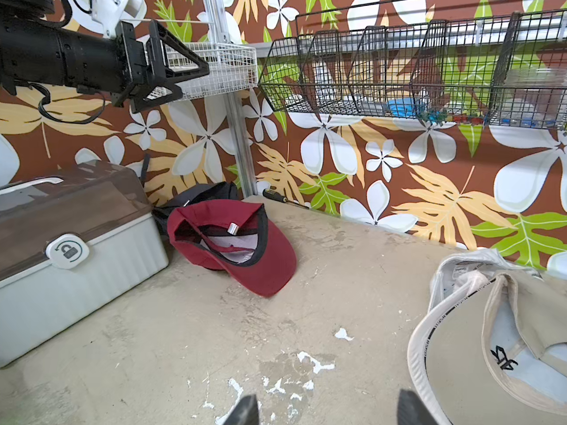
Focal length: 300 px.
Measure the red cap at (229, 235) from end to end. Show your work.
Actual size ≈ 25.7 cm
Edge pixels: (175, 209), (295, 266)
Apparent size = √((295 − 175)² + (266 − 209)²) = 133 px
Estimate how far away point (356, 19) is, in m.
0.61
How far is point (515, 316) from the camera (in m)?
0.39
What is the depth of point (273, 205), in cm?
91.7
